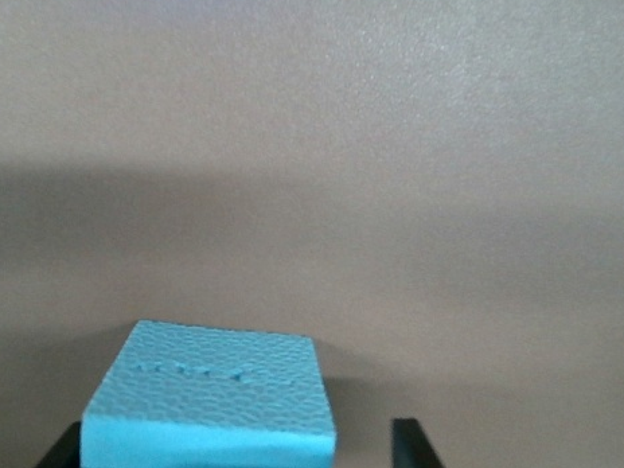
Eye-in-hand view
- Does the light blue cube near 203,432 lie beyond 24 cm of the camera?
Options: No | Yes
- No
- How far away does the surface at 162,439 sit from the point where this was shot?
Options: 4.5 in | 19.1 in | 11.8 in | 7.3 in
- 4.5 in
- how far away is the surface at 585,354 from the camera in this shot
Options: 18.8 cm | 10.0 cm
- 18.8 cm
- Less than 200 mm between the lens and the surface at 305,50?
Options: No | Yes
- Yes
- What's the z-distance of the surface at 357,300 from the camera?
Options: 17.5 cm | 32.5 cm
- 17.5 cm
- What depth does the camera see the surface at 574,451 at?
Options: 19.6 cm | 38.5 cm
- 19.6 cm
